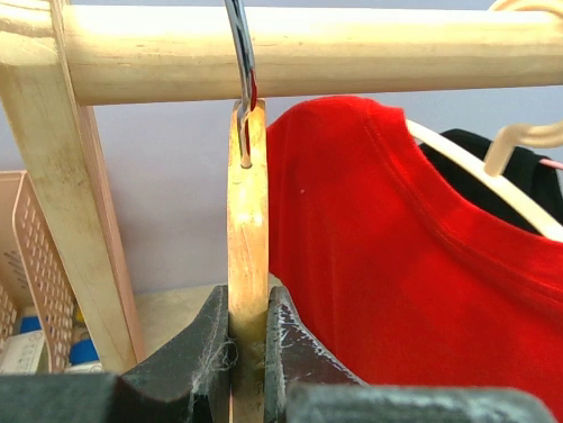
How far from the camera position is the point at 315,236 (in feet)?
1.315

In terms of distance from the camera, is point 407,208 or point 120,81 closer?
point 120,81

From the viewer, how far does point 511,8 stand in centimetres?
17.3

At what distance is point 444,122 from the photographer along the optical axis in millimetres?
634

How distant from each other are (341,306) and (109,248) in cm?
27.1

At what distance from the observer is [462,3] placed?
1.670ft

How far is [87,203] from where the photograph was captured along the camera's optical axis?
14.0 cm

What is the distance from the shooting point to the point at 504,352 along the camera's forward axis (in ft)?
0.741

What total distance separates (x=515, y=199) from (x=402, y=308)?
0.116 meters

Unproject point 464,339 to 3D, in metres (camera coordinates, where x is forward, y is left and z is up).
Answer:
(0.250, -0.106, -0.074)

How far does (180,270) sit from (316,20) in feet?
2.038

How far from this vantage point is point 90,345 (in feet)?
2.003

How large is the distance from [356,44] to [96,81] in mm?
78

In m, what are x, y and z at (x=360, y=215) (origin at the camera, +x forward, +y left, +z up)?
(0.322, -0.058, -0.003)

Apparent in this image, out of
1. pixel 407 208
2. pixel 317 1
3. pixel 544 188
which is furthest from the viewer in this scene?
pixel 317 1

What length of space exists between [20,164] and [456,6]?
1.781 feet

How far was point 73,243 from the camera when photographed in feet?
0.492

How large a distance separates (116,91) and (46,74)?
19 millimetres

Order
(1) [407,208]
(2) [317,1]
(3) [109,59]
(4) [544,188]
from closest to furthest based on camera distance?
(3) [109,59] < (1) [407,208] < (4) [544,188] < (2) [317,1]

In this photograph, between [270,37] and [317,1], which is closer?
[270,37]

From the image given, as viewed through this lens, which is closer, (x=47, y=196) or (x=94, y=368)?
(x=47, y=196)

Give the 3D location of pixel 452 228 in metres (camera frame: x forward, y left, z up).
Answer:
(0.229, -0.090, -0.009)

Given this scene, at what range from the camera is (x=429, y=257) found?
0.260 meters
